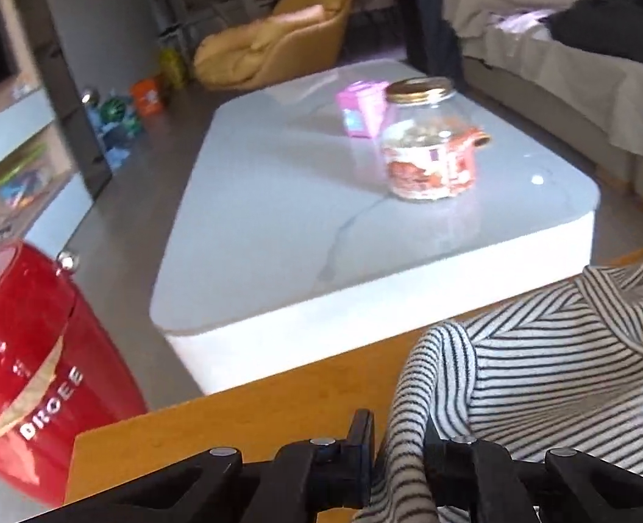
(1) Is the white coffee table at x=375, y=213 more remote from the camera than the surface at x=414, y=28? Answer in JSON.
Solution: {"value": false}
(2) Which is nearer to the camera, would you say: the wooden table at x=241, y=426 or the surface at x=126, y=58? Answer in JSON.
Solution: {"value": "wooden table at x=241, y=426"}
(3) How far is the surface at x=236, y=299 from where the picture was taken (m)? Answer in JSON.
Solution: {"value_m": 0.507}
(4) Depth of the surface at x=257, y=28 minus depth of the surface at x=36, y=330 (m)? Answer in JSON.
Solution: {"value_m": 1.555}
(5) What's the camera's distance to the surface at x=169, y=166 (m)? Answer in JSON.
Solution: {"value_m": 2.506}
